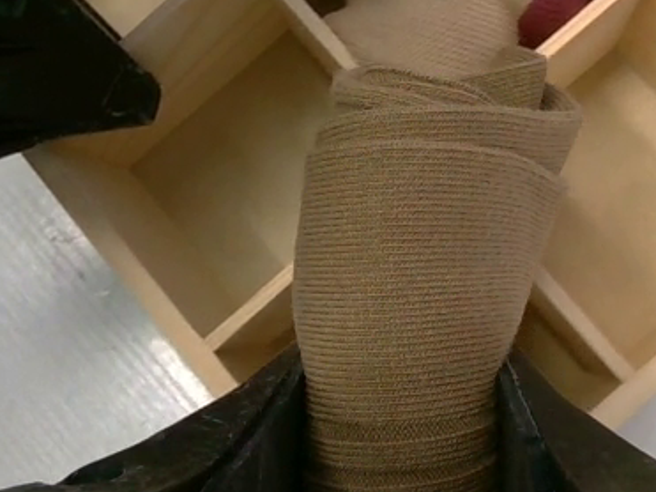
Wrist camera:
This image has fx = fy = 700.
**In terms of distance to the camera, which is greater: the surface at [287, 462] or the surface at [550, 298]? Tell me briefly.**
The surface at [550, 298] is further away.

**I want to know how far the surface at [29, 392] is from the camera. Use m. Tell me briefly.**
The camera is 0.244 meters from the surface at [29, 392].

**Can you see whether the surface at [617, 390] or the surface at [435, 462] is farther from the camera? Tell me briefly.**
The surface at [617, 390] is more distant.

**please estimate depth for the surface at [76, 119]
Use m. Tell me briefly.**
That's 0.187 meters.

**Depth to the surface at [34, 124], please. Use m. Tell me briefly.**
Its depth is about 0.179 meters.

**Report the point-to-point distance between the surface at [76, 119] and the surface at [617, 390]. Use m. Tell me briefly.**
approx 0.150 meters

